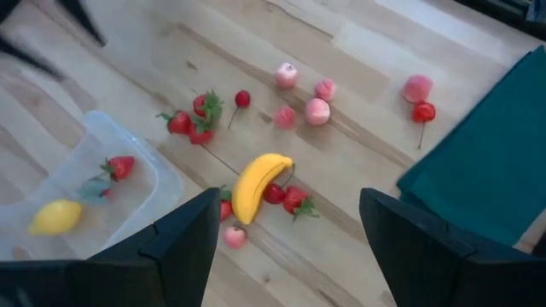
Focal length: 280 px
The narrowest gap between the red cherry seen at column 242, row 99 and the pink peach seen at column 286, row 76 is 4.0 cm.
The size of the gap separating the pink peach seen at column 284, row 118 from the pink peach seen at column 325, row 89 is 3.4 cm.
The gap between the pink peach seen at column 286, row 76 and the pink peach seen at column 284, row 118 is 3.1 cm.
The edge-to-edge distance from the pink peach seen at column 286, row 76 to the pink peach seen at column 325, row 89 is 2.8 cm.
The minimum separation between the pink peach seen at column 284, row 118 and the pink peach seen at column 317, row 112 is 1.6 cm.
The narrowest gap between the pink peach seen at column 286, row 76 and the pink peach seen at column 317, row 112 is 3.7 cm.
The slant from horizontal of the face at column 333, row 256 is 0°.
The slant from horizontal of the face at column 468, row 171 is 2°.
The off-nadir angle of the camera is 15°.
